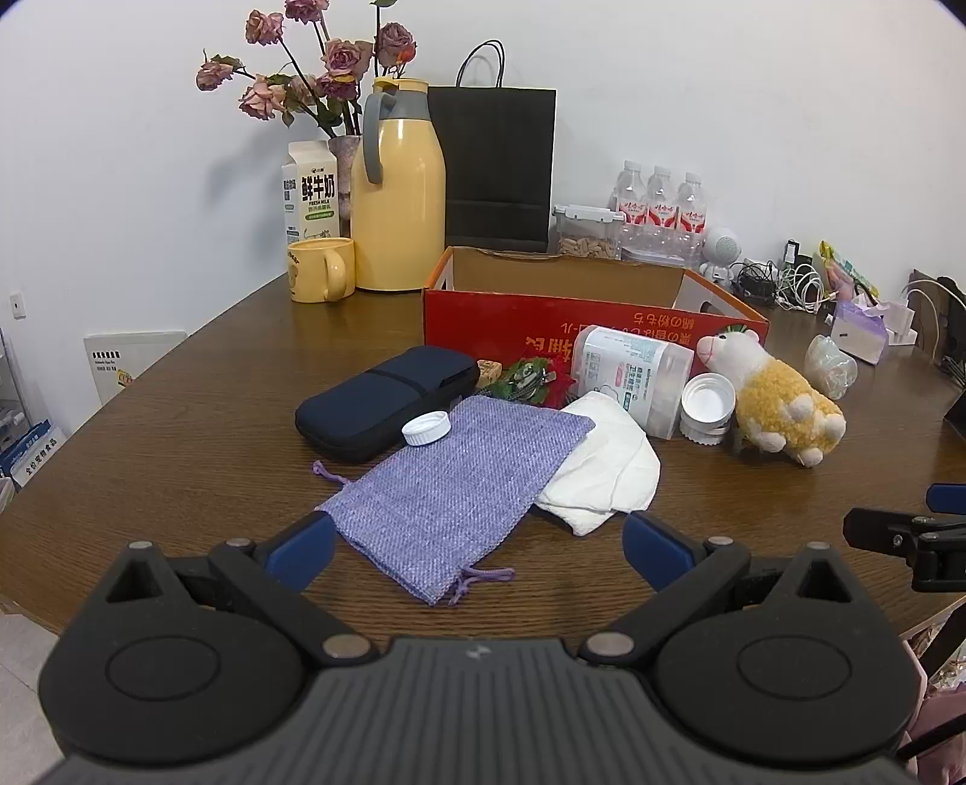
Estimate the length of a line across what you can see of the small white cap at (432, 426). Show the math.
Actual span ~ 2.9 cm
Opposite edges: (404, 437), (449, 420)
Span in pixels = sqrt((449 - 404)**2 + (437 - 420)**2) = 48 px
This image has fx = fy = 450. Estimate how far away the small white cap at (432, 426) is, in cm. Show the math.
Distance = focal length * actual span / span in pixels = 450 * 2.9 / 48 = 27.2 cm
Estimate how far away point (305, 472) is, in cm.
26.3
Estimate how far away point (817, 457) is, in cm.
26.7
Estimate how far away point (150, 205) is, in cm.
75.8
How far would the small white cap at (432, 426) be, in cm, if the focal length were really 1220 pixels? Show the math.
Distance = focal length * actual span / span in pixels = 1220 * 2.9 / 48 = 73.7 cm
